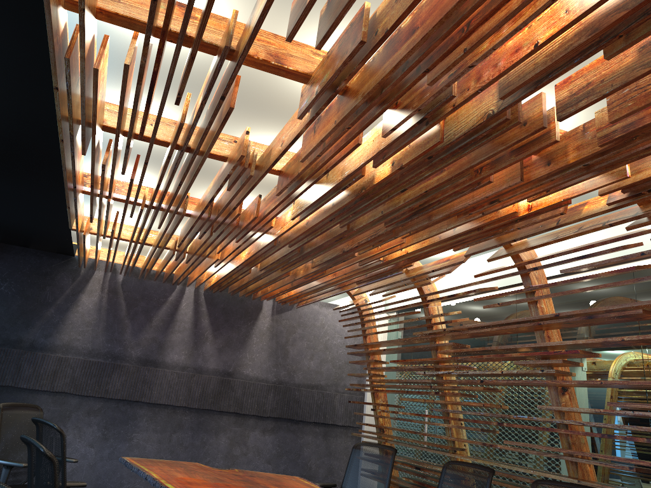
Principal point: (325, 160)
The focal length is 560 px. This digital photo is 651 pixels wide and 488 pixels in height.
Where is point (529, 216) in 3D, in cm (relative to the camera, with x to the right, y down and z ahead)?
(146, 40, 398)

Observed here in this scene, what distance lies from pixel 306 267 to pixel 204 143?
3.17 meters

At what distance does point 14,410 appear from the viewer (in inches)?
198

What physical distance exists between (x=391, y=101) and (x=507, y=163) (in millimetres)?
935

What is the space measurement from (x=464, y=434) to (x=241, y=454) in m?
3.66

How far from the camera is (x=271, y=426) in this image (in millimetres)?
8227

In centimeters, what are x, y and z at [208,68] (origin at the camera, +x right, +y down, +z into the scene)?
(-82, -64, 388)

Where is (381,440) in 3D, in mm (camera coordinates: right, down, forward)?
(672, 3386, 6733)

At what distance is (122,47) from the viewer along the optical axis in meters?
3.77

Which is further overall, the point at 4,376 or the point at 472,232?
the point at 4,376

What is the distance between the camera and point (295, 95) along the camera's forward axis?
4.08 meters

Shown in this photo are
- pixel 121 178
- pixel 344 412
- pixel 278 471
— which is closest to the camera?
pixel 121 178

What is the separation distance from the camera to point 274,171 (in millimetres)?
4209

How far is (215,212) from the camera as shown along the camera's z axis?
5.01m

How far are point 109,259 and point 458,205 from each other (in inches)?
207

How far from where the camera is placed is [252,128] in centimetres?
465

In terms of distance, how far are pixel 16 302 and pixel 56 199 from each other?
313cm

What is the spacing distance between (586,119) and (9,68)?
3690mm

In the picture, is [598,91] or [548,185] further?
[548,185]

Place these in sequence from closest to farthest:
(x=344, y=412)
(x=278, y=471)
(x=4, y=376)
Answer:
(x=4, y=376), (x=278, y=471), (x=344, y=412)

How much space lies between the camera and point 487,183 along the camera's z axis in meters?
3.51

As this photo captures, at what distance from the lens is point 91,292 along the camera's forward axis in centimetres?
793

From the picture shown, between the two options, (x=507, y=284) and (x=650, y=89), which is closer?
(x=650, y=89)
